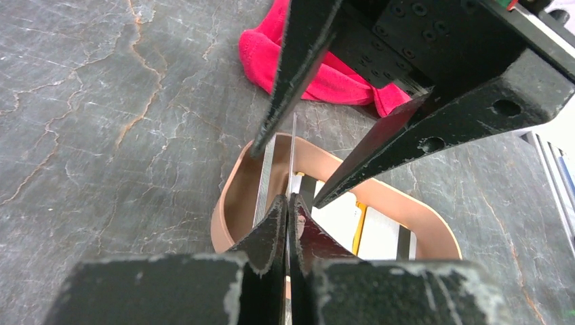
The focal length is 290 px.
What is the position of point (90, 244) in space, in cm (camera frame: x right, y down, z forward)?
(-11.7, 4.7, 16.9)

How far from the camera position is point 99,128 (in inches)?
8.04

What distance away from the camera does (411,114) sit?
0.412 feet

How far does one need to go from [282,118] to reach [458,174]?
308 millimetres

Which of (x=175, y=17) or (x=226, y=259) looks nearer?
(x=226, y=259)

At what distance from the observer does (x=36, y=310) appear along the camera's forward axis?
145 millimetres

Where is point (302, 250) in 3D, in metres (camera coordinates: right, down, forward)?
(0.003, 0.023, 0.078)

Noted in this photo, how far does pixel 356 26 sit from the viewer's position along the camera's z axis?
0.129 metres

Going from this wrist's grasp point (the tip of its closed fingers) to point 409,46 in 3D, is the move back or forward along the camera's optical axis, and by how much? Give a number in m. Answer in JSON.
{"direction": "back", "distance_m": 0.033}

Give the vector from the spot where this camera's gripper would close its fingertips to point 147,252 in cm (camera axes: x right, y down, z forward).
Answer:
(-8.7, 3.6, 3.0)

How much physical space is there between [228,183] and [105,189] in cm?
8.2

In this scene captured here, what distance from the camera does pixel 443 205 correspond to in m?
0.322

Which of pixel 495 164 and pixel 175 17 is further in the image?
pixel 495 164

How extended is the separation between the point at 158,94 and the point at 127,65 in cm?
3.6

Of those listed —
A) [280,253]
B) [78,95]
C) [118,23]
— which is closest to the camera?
[280,253]

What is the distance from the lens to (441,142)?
0.117m

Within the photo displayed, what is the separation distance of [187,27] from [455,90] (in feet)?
0.895

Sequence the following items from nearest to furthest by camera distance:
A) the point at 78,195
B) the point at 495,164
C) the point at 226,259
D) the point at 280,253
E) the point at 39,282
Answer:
1. the point at 226,259
2. the point at 280,253
3. the point at 39,282
4. the point at 78,195
5. the point at 495,164

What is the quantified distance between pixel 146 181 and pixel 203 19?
0.199m

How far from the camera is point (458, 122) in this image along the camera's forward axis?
0.105 metres

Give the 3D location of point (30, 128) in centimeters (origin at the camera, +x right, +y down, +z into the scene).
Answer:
(-16.7, -2.2, 18.6)

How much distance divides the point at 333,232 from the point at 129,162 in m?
0.155

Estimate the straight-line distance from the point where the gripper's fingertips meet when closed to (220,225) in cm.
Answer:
4.5

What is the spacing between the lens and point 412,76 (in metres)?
0.141

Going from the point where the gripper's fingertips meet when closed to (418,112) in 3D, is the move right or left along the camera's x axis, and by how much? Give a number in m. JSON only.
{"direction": "right", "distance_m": 0.054}

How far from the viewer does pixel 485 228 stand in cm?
33.4
